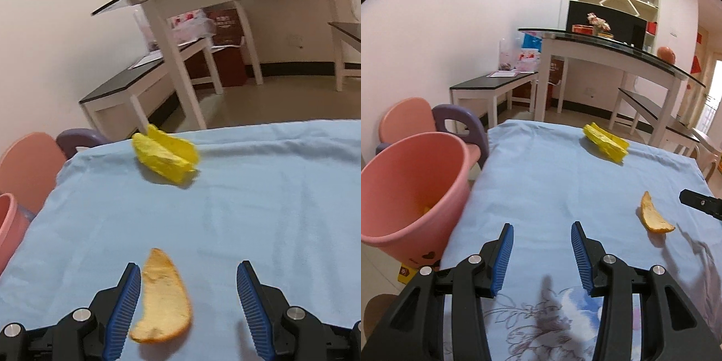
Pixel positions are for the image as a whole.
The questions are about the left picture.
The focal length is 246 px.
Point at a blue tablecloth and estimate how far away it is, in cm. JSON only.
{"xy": [311, 235], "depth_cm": 17.2}
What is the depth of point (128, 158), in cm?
31.7
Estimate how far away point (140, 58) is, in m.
1.282
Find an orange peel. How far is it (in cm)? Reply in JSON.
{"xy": [162, 300], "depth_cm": 16.2}
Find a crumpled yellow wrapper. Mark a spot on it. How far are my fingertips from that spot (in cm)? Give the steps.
Where the fingertips would meet: pixel (192, 274), depth ≈ 12.9 cm
Crumpled yellow wrapper: pixel (166, 157), depth ≈ 25.5 cm
Forward = object depth - fingertip depth = 25.5 - 12.9 = 12.6 cm
Right of the fingertips ≈ -2.6 cm
Down from the fingertips ≈ -8.8 cm
Distance = sqrt(forward^2 + right^2 + down^2) = sqrt(12.6^2 + (-2.6)^2 + (-8.8)^2) = 15.6 cm
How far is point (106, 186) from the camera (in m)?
0.307
